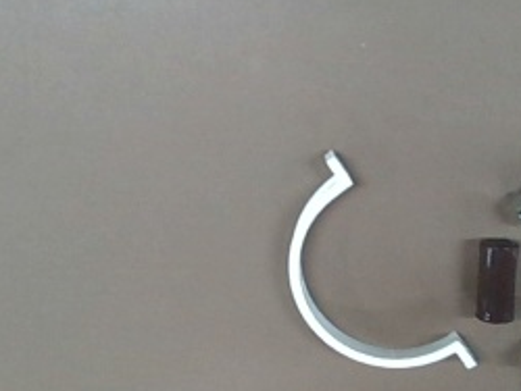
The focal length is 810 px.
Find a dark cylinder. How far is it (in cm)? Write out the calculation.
Pixel: (497, 273)
Edge pixels: (495, 323), (499, 240)
Size in the image = sqrt((499 - 495)^2 + (323 - 240)^2) = 83 px
Physical size: about 6.4 cm
Distance = focal length * physical size / size in the image = 810 * 6.4 / 83 = 62.5 cm
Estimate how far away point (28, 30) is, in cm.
61.5
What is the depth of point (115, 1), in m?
0.60
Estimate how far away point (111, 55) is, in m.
0.61
